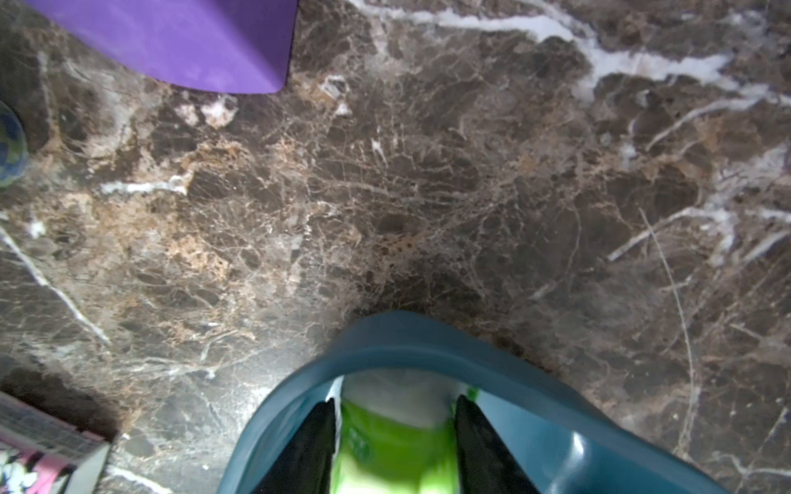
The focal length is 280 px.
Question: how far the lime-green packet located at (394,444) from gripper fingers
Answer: 17 mm away.

